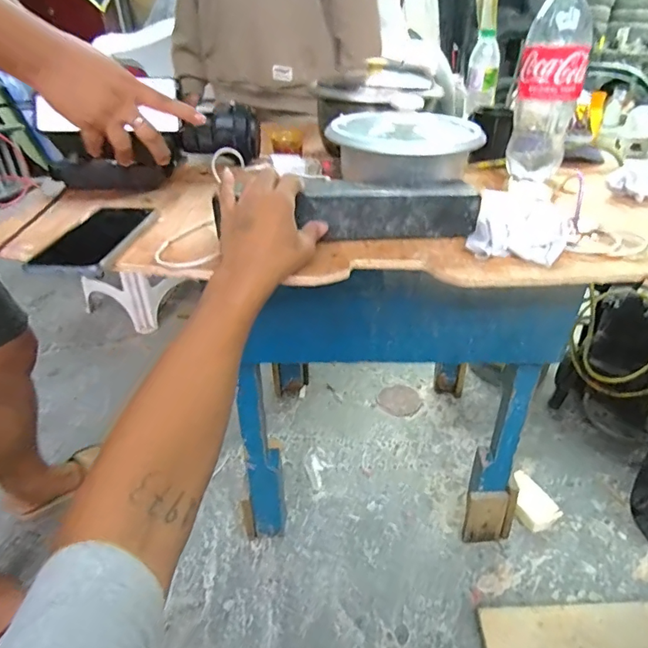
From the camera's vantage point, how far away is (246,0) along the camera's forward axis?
1.12 metres

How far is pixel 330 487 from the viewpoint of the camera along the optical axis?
3.776 feet

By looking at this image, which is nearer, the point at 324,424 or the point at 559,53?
the point at 559,53

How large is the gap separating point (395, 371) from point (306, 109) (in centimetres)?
81.6

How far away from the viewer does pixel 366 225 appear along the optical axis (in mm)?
552

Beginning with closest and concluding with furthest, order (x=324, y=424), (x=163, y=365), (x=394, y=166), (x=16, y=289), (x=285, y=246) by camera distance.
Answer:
(x=163, y=365), (x=285, y=246), (x=394, y=166), (x=324, y=424), (x=16, y=289)

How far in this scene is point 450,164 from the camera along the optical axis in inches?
25.26

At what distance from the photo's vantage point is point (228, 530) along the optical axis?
1.07 m

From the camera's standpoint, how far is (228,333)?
16.03 inches

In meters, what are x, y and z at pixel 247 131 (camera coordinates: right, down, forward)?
(-0.124, -0.322, 0.790)

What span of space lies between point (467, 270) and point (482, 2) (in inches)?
76.44

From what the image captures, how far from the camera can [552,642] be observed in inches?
32.16

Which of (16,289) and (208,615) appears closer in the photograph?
(208,615)

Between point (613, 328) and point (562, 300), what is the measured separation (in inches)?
27.45

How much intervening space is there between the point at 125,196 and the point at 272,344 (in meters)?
0.29

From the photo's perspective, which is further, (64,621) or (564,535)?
(564,535)

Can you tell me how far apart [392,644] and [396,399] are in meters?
0.65

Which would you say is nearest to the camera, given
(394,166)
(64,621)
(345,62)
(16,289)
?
(64,621)

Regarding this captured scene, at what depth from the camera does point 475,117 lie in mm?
807

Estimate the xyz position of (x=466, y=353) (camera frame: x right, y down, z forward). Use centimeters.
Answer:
(23.3, 4.7, 73.0)

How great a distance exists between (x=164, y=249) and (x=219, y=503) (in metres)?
0.79

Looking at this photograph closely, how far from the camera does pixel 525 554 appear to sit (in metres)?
0.97

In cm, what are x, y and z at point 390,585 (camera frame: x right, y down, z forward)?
(14.0, 53.7, 94.7)
